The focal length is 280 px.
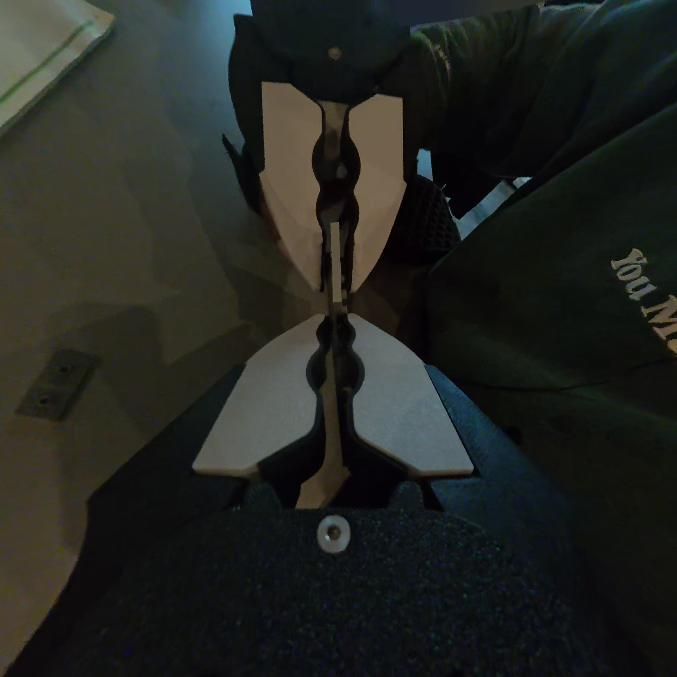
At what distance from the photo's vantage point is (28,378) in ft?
0.46

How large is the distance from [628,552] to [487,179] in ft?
3.65

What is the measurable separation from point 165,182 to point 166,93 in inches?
3.52

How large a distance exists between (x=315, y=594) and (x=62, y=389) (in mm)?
172

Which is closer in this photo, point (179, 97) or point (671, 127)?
point (671, 127)

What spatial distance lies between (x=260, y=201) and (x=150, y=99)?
5.85 inches

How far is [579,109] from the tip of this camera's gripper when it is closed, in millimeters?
309

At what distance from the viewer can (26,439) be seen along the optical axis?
13.4cm

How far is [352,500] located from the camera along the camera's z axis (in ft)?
0.66

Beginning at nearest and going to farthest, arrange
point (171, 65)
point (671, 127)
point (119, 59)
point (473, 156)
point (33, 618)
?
point (33, 618) < point (671, 127) < point (119, 59) < point (171, 65) < point (473, 156)

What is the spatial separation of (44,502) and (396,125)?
241mm

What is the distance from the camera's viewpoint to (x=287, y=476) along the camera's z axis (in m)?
0.07

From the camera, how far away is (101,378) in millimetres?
156

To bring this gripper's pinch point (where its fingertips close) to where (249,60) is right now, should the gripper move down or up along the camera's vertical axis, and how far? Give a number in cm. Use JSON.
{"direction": "up", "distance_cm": 11.4}

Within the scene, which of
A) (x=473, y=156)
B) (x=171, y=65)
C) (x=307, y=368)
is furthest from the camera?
(x=473, y=156)

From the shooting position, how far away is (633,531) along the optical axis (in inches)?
5.85

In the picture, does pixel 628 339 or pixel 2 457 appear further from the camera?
pixel 628 339

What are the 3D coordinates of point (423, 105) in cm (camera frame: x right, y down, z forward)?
(4.1, -11.2, 13.7)

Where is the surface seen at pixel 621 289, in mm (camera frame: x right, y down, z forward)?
(178, -31, 178)

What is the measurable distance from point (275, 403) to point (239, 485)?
0.02 meters

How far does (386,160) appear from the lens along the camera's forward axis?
0.13 meters

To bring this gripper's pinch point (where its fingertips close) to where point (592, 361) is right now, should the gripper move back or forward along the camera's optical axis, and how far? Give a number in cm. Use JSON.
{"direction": "forward", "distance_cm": 3.3}

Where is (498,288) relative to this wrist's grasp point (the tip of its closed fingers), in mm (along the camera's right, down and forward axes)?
(134, -32, 92)

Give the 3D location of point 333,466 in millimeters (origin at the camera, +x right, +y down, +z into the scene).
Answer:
(-4, 96, 214)

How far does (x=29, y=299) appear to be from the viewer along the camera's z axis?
0.492ft

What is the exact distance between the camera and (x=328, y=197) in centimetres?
18.9

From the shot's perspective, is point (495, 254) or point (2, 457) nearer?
point (2, 457)
